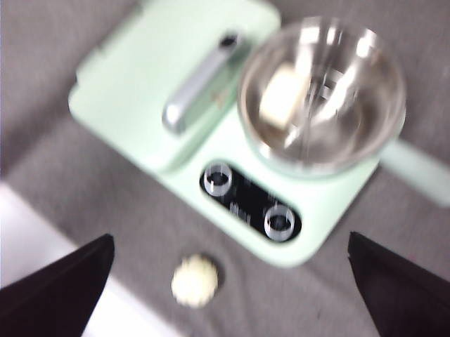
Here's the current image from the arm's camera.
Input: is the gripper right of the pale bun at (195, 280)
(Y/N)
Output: Y
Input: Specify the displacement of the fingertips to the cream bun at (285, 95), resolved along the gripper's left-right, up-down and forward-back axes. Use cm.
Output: 5.4 cm to the right; 2.4 cm up; 21.9 cm forward
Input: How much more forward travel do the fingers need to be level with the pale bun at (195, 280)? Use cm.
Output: 20.9 cm
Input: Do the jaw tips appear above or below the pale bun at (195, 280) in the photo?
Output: above
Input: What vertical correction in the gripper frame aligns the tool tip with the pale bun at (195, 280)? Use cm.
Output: 19.9 cm down
